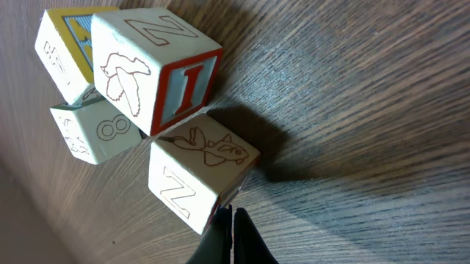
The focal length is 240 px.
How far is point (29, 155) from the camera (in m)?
0.360
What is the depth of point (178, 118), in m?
0.090
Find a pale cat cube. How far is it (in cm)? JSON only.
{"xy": [203, 158], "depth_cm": 8.3}
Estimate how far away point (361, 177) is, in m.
0.076
